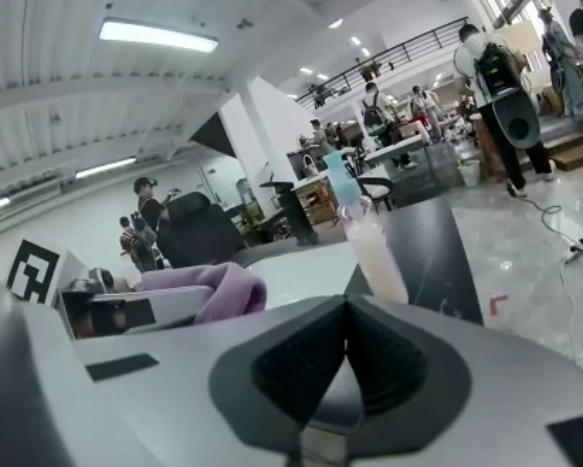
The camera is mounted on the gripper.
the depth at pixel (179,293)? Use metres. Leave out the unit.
0.18
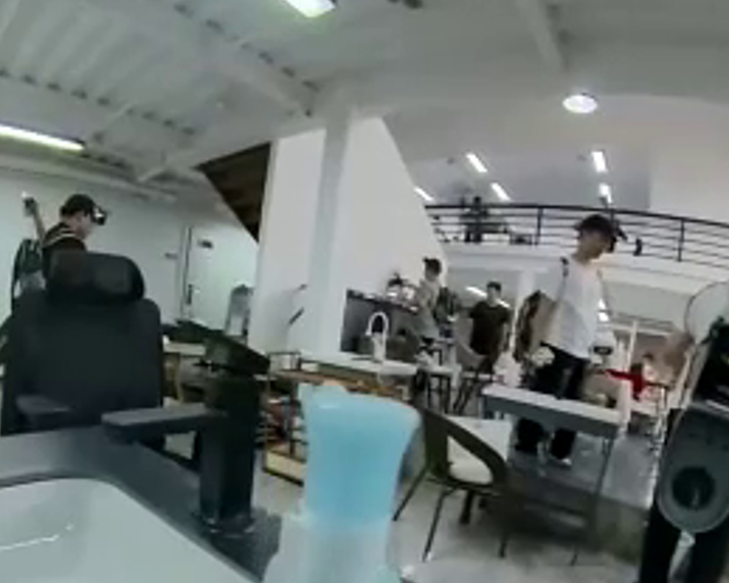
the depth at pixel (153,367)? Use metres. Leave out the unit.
1.40
